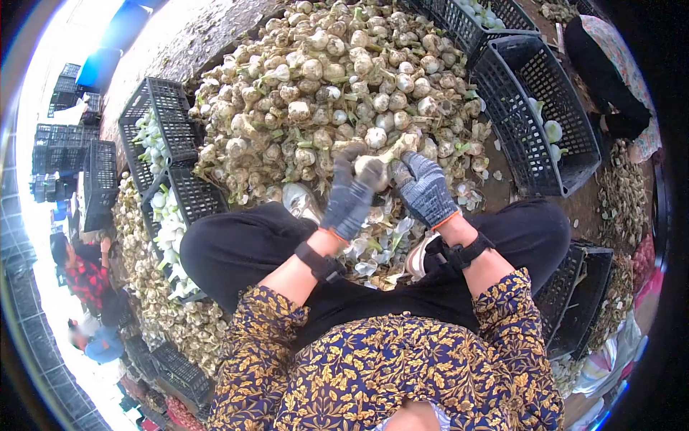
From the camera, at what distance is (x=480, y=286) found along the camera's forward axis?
0.246 meters

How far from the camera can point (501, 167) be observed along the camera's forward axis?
56.0 centimetres

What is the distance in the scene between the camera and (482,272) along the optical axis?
244 mm

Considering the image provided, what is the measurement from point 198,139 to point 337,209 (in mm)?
800

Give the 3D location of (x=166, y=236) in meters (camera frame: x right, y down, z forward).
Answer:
(-0.578, 0.075, 0.607)

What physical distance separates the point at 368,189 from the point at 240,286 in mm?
231

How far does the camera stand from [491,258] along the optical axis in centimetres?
24.0

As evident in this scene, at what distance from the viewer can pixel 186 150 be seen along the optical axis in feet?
2.214

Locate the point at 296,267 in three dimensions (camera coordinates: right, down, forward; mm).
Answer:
(-49, 72, 292)

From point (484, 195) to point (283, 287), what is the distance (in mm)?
655

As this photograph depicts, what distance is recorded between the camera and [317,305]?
0.371 metres

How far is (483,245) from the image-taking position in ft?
0.805

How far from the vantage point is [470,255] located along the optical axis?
0.251 m

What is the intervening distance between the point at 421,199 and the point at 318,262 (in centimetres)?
16.1

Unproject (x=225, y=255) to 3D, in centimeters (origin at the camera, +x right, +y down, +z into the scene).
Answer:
(-15.1, 5.6, 28.2)

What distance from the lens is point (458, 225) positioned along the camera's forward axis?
10.19 inches

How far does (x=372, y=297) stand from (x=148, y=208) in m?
0.860

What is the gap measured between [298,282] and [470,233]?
0.805ft
